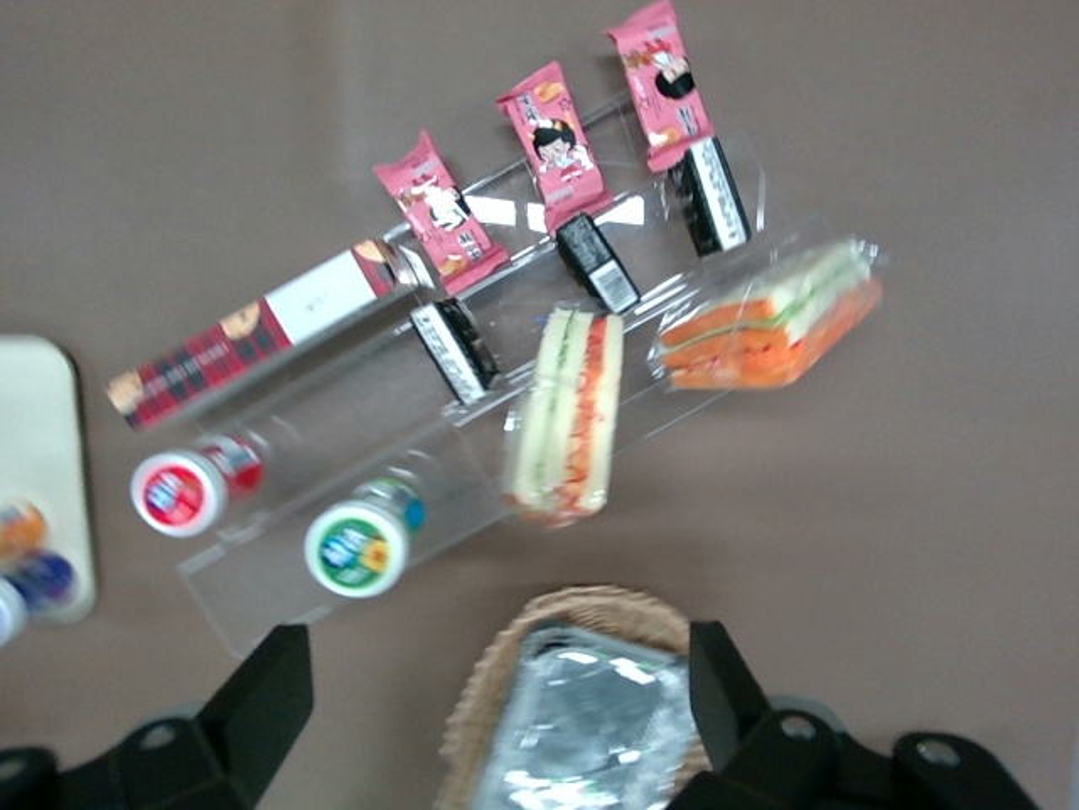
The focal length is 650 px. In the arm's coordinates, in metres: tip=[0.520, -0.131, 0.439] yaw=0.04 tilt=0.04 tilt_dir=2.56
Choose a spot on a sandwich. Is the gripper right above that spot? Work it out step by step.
Sandwich: pixel (563, 422)
Going straight down, the gripper lands at: (542, 464)
Offset right in the image ≈ 0.012 m
Offset up in the image ≈ 0.020 m
Image right, in the arm's axes = (cos(yaw), sin(yaw)) = (cos(0.04), sin(0.04)) = (0.999, 0.040)
Image up, in the arm's axes = (-sin(yaw), cos(yaw)) = (-0.040, 0.999)
Move = offset right · image right + offset up · image up = 0.012 · (0.999, 0.040) + 0.020 · (-0.040, 0.999) = (0.011, 0.020) m
Goal = tip + move = (0.520, -0.131) + (0.011, 0.020) = (0.531, -0.111) m
Length of the move = √(0.011² + 0.020²) = 0.023 m
Lined up (within 0.02 m)? 0.023 ≥ 0.02, so no
